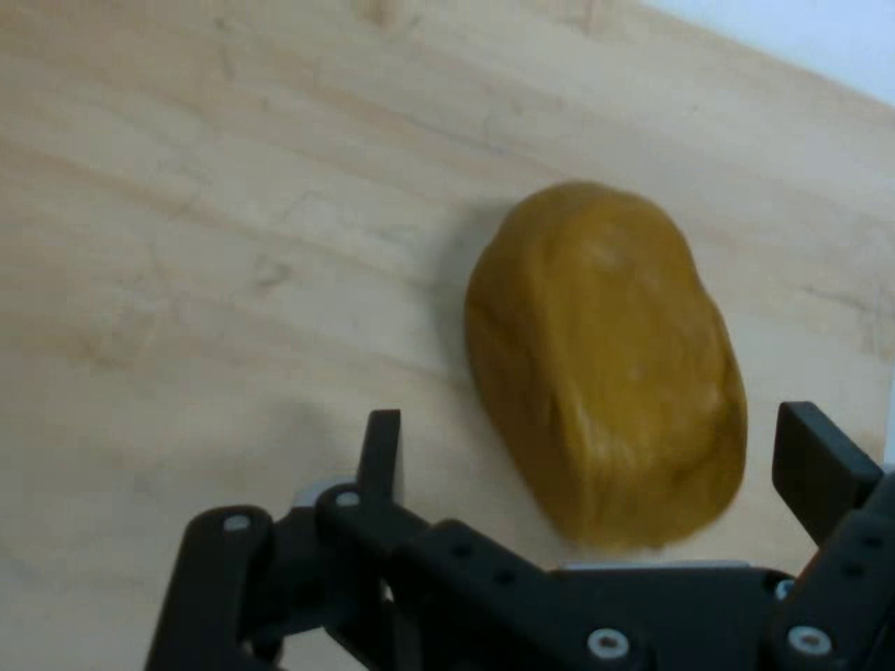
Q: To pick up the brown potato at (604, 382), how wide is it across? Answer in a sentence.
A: The brown potato at (604, 382) measures 2.5 inches across.
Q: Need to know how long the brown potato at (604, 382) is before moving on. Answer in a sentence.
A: The estimate for the length of the brown potato at (604, 382) is 3.7 inches.
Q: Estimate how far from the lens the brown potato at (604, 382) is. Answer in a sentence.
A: The estimated depth of the brown potato at (604, 382) from the camera is 7.5 inches.
